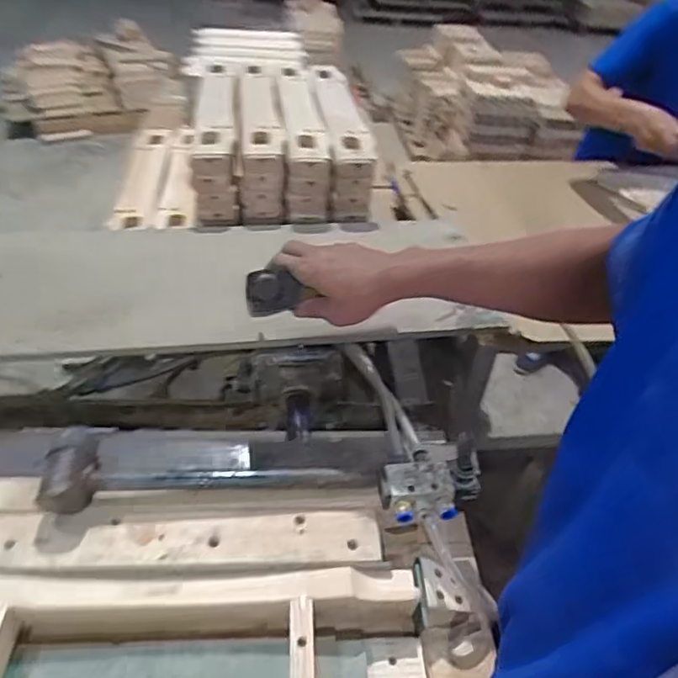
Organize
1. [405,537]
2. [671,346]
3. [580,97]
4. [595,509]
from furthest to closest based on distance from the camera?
[580,97] > [405,537] > [595,509] > [671,346]

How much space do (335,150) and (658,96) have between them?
0.88m

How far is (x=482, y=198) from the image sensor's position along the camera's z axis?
4.408ft

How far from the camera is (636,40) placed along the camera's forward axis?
49.85 inches

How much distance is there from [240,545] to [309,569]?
0.07 m

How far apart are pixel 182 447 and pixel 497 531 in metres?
1.24

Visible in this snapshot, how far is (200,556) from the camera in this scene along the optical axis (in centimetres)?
55.4

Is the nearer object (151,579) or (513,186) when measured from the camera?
(151,579)

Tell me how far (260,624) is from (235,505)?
0.387ft

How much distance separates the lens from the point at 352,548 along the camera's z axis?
0.57m

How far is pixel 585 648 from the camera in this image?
322mm

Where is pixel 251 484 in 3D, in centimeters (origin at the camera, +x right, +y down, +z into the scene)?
(-9.0, 14.9, 59.0)

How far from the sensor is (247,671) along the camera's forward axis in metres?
0.52

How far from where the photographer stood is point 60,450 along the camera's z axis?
576 mm

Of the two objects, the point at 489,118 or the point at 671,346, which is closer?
the point at 671,346

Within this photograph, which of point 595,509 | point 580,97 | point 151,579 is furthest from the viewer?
point 580,97

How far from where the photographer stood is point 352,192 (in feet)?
3.04

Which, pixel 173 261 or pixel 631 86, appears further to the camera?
pixel 631 86

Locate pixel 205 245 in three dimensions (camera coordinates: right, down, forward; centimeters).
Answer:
(-20.1, -14.1, 86.7)

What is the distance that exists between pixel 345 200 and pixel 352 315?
1.299 ft

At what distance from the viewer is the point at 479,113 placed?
86.18 inches

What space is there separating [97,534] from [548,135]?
2.23 metres

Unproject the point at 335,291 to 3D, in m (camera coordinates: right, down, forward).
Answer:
(-0.004, -0.047, 0.567)
